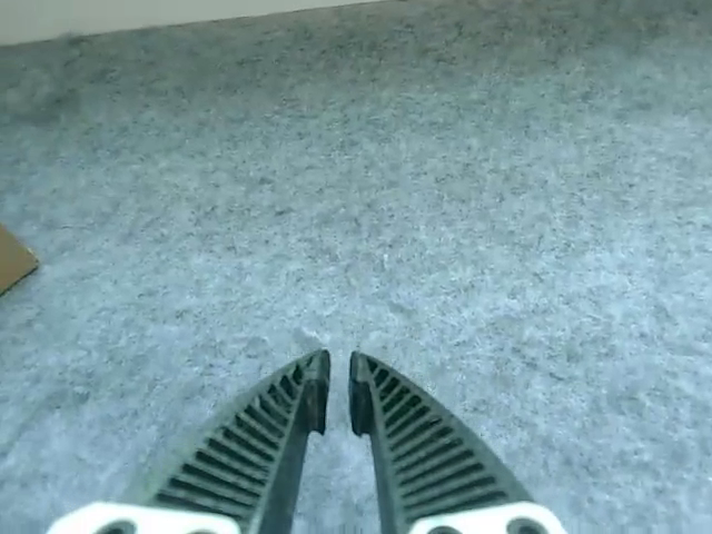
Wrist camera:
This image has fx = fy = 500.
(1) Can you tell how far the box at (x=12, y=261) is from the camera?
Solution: Maybe 0.243 m.
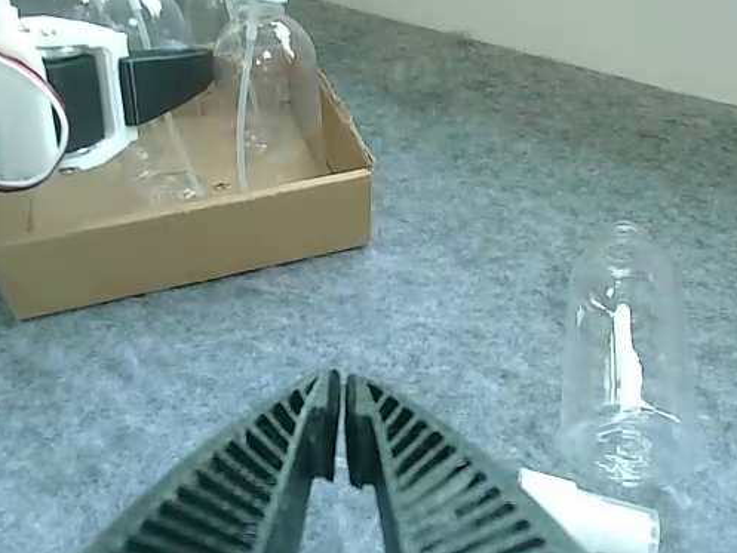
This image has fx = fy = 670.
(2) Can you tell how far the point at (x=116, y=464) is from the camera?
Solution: Maybe 0.227 m.
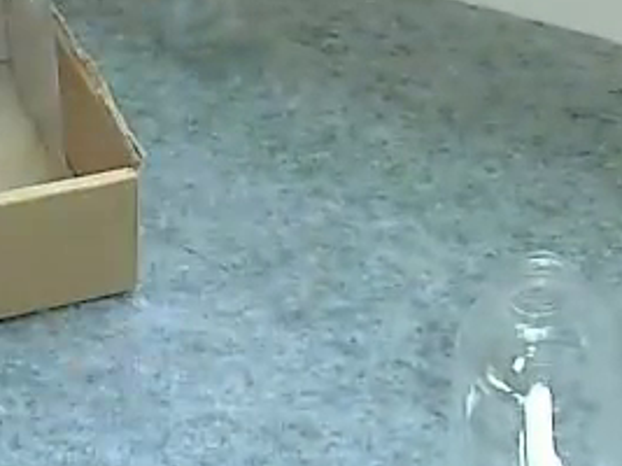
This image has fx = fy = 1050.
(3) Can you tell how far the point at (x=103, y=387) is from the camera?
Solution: Maybe 0.267 m.
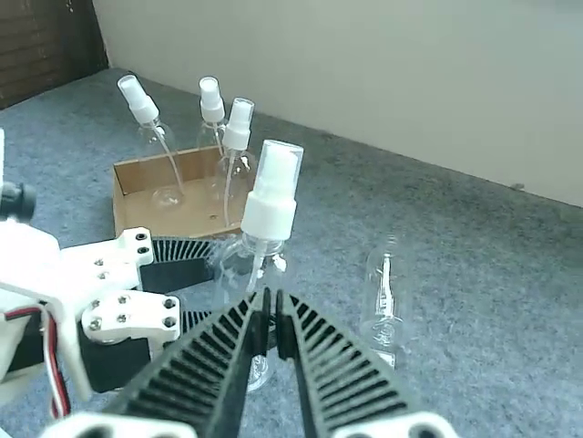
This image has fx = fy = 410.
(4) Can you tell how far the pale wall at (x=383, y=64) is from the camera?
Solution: Maybe 0.493 m.
